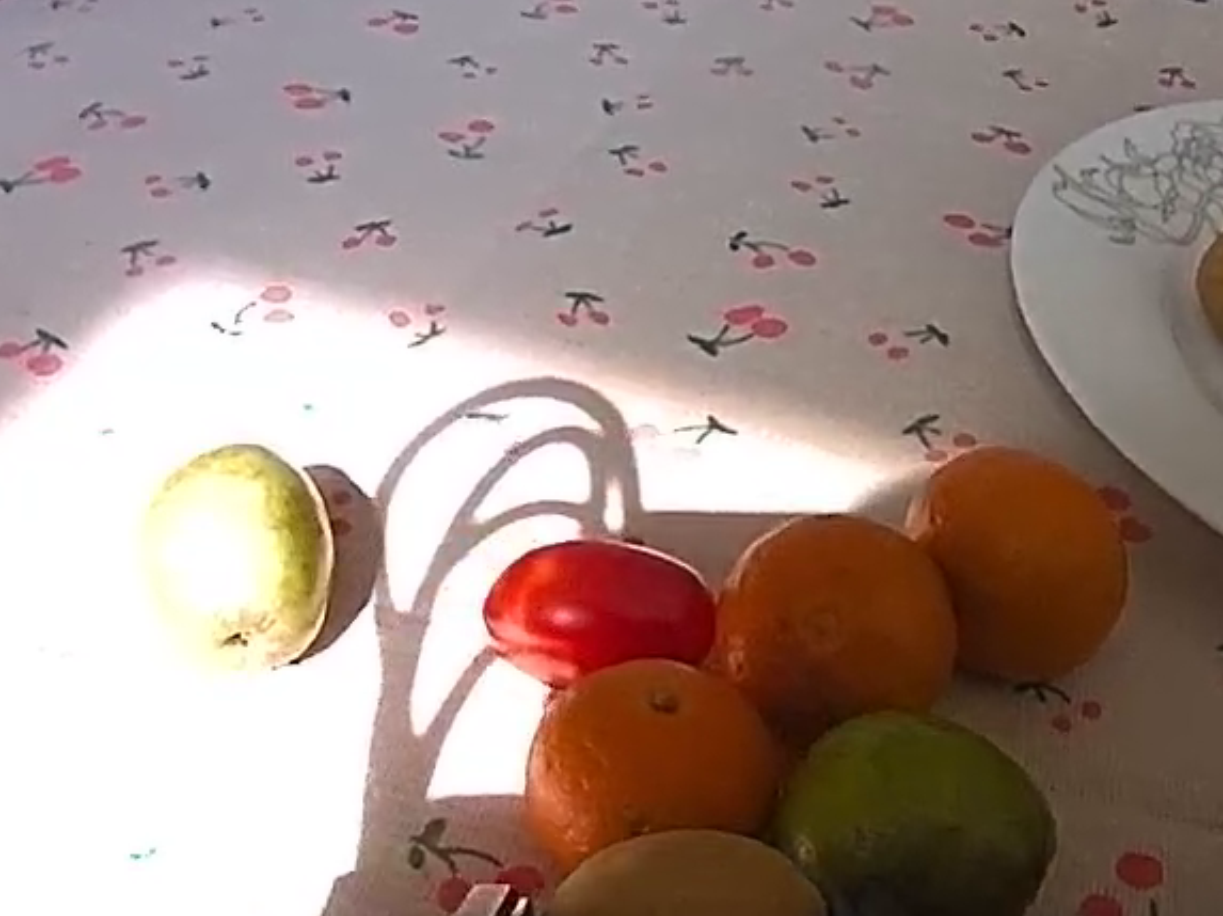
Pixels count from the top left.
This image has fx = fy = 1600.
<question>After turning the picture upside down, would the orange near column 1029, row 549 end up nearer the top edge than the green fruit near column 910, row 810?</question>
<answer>no</answer>
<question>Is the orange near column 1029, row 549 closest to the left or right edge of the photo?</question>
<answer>right</answer>
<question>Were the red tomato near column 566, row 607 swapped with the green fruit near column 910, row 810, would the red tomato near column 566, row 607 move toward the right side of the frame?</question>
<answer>yes</answer>
